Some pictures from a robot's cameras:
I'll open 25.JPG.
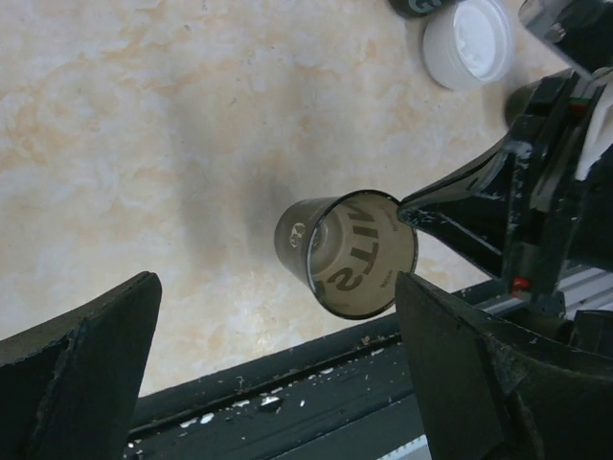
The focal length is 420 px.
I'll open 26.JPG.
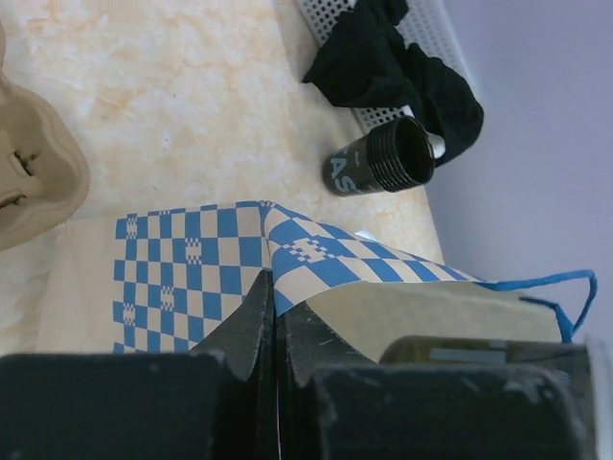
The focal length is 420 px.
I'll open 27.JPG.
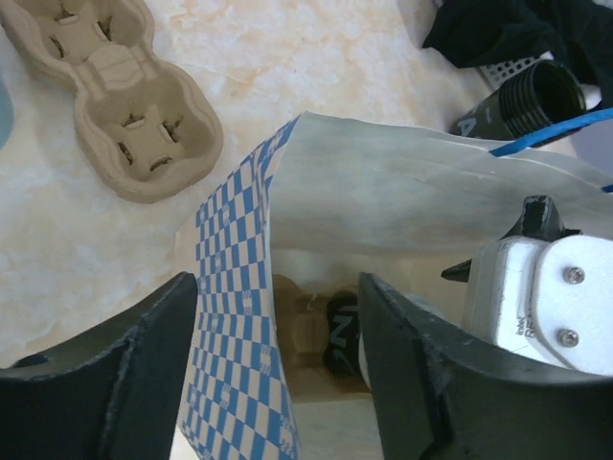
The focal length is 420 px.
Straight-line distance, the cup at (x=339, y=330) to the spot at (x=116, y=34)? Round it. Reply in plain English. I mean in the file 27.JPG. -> Looks like 33 centimeters.
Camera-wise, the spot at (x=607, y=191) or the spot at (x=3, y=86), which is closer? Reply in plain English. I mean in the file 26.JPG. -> The spot at (x=3, y=86) is nearer the lens.
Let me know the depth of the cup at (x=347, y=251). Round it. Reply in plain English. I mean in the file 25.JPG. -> Estimated at 34 centimeters.
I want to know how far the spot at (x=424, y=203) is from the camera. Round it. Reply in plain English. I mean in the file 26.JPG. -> It's about 78 centimeters away.
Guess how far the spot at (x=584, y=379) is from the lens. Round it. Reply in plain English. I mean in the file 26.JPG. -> It's roughly 16 centimeters from the lens.
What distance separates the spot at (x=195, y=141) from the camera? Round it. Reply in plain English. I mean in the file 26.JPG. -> The camera is 46 centimeters from the spot at (x=195, y=141).
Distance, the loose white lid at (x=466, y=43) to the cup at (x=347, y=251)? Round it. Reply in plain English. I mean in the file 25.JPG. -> Approximately 27 centimeters.
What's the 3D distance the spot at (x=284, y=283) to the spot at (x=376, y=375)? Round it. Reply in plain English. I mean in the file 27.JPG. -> Looks like 26 centimeters.
